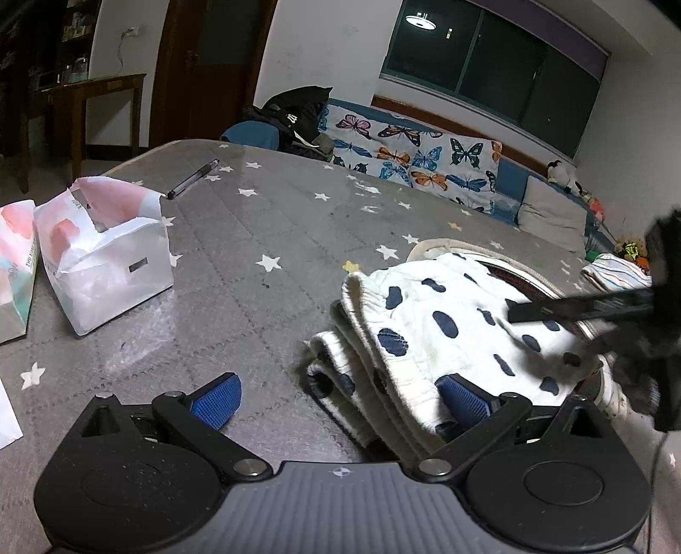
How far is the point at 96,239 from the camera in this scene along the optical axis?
149 millimetres

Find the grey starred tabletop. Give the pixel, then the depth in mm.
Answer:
(264, 230), 312 mm

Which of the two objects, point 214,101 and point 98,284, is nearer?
point 98,284

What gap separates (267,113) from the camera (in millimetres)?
1406

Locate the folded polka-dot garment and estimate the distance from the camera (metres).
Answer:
[451,324], 0.192 metres

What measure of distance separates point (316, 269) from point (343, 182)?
0.871 ft

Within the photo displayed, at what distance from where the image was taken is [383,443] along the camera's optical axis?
0.165 m

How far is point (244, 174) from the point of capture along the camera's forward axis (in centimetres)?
42.9

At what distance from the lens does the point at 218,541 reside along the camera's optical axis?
0.037 m

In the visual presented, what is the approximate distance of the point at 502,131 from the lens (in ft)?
7.233

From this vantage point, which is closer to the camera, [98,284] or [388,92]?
[98,284]

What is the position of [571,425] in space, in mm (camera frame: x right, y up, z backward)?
(67, -37, -70)

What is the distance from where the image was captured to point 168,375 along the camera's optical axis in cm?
16.3

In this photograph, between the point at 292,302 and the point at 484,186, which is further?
the point at 484,186

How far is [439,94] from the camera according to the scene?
83.46 inches

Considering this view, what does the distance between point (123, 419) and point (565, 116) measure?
353.3cm

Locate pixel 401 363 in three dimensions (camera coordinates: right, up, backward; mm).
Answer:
(28, -31, -147)

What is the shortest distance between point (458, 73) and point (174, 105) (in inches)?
93.86

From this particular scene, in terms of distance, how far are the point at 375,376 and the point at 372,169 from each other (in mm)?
1676
